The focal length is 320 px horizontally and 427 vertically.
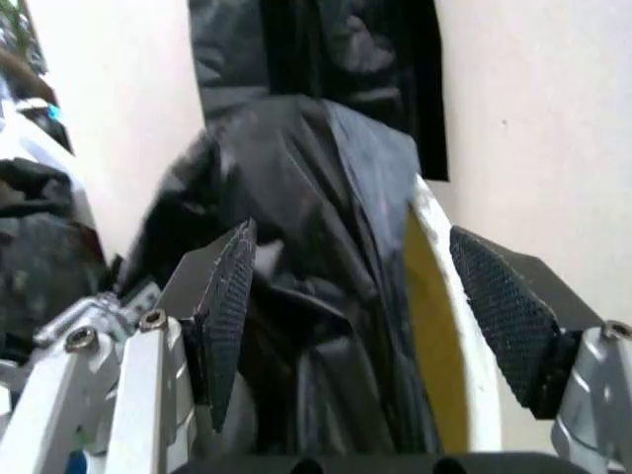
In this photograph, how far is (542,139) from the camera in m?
0.375

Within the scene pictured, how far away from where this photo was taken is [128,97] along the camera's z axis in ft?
1.851

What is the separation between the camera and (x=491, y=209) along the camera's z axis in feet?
1.354

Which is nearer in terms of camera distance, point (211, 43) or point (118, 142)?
point (211, 43)

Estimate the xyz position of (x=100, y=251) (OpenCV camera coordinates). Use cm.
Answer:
(-45.7, 1.8, 68.6)

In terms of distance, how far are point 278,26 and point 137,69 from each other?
29.8 cm

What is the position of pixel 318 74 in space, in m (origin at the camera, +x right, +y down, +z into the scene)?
(0.007, -0.165, 0.428)

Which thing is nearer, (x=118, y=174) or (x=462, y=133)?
(x=462, y=133)

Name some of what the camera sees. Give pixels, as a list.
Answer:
- trash bin (449,326)

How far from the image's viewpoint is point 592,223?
0.380m

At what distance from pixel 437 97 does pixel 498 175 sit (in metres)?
0.120

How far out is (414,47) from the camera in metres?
0.347

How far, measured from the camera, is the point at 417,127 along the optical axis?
371mm

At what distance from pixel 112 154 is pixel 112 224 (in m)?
0.114

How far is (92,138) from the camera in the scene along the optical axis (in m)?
0.616

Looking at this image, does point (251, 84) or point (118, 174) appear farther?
point (118, 174)

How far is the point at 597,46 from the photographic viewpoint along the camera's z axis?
1.110 ft

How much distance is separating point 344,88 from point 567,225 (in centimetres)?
30.1
